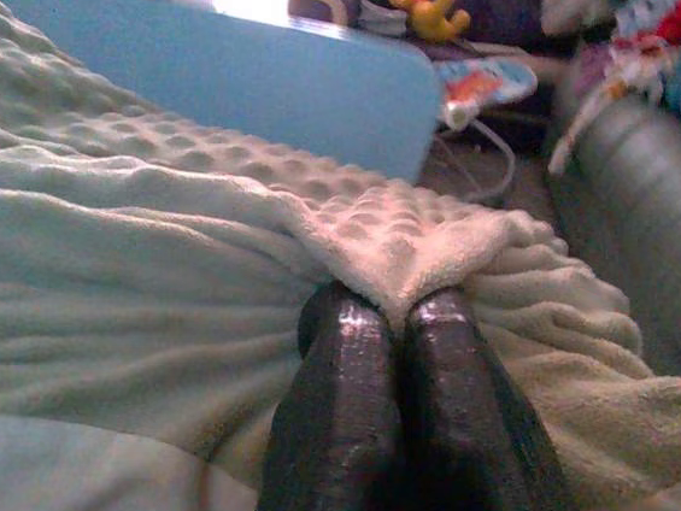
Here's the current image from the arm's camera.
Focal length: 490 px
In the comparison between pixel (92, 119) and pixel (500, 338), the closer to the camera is pixel (500, 338).
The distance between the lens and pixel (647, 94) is 102.2 centimetres.
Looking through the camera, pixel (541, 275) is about 12.7 centimetres away.
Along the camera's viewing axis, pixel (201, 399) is 9.2 centimetres out.
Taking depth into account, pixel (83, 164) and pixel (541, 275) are 11.9 centimetres apart.
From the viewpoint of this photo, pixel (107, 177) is 11.8 centimetres away.
